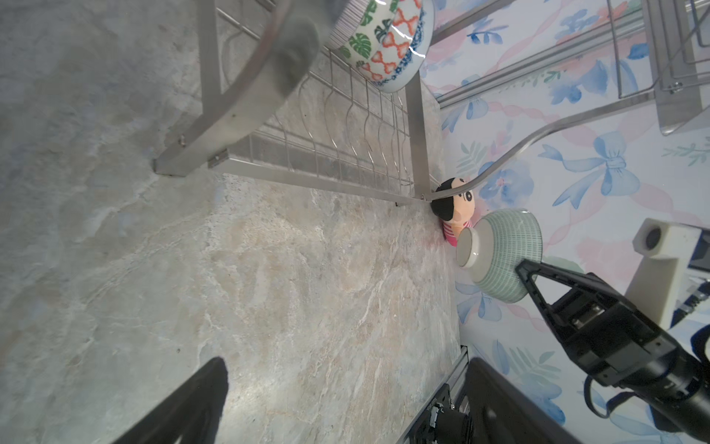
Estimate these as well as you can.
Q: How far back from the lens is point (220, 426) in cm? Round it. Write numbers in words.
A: Twenty centimetres
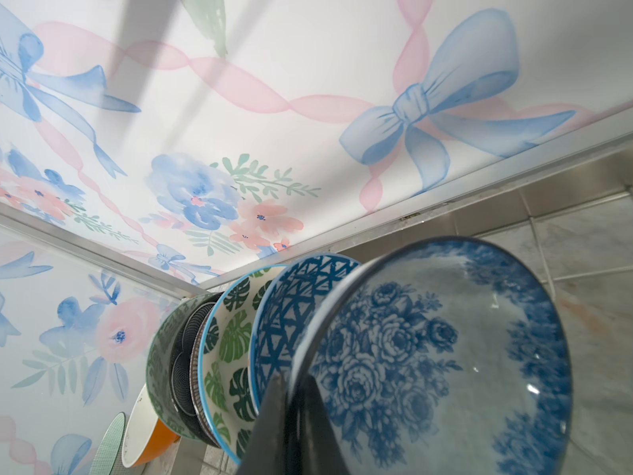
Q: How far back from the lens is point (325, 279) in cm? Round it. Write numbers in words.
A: Seventeen centimetres
